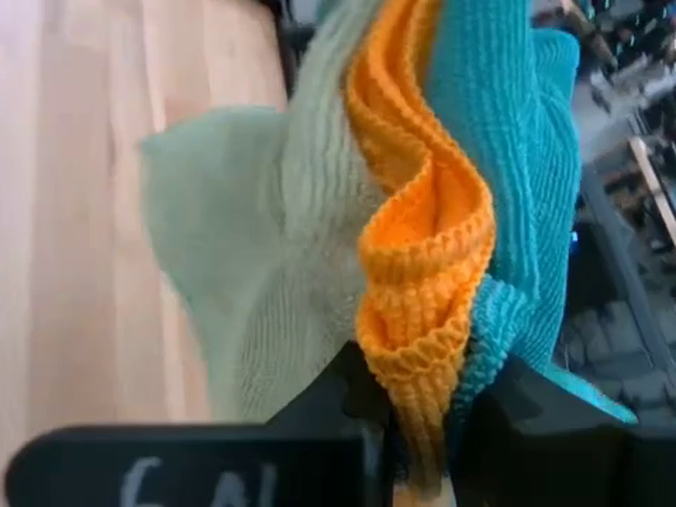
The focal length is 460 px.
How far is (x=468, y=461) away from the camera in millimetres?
71

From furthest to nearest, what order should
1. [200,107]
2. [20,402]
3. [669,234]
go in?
[669,234], [200,107], [20,402]

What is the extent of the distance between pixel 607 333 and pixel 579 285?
49.9 centimetres

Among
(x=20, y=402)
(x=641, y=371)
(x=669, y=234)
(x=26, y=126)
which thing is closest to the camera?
(x=20, y=402)

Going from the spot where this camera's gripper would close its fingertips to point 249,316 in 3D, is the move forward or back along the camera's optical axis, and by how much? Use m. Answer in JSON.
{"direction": "forward", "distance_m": 0.024}

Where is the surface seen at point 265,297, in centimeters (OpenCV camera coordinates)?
(-1.9, 1.2, 12.7)

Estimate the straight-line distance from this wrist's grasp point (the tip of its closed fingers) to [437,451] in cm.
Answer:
3.3

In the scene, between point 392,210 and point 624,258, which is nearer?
point 392,210

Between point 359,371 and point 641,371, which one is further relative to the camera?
point 641,371

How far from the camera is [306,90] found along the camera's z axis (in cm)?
9.8

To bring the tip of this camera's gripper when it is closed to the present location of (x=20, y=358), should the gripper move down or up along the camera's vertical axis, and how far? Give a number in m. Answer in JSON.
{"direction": "down", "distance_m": 0.044}

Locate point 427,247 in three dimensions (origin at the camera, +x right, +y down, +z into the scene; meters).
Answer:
(0.014, -0.001, 0.073)

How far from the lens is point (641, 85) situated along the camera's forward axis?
3465mm

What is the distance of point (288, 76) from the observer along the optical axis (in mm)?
547

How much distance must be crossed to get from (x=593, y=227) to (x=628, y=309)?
581mm

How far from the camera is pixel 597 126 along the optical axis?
12.213ft

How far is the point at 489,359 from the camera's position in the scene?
7.5 cm

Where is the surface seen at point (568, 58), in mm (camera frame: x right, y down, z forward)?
(66, -56, 127)

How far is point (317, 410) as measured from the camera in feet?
0.205

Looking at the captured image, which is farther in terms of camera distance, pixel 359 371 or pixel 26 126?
pixel 26 126

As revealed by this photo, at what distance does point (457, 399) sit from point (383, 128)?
51 mm

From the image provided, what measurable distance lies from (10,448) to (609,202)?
302.1 cm

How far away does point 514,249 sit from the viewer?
0.087 m

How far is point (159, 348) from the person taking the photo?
13.37 inches

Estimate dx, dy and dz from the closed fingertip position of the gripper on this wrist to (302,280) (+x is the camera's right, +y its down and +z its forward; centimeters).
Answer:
(-2.6, -1.2, 0.0)

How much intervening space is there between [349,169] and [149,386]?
0.947 ft

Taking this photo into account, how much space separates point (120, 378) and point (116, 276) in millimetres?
72
